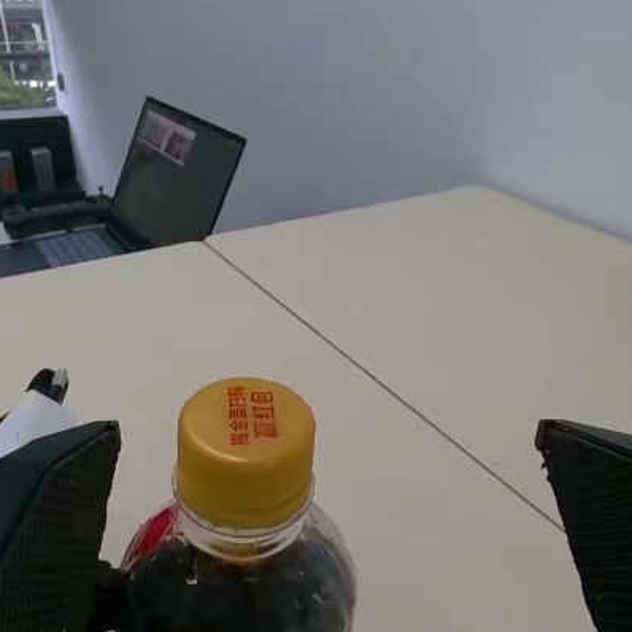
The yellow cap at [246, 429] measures 2.6 centimeters across.
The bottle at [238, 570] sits 13.5 centimeters from the camera.
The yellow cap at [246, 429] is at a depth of 11.9 centimeters.
